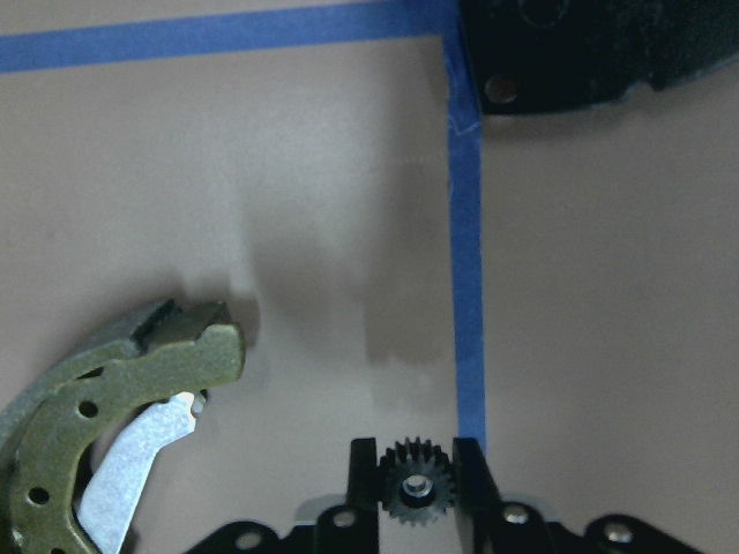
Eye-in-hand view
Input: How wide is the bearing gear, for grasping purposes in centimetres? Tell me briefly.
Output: The estimated width of the bearing gear is 1.9 cm.
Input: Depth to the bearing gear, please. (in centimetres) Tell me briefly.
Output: The camera sees the bearing gear at a depth of 14.9 cm.
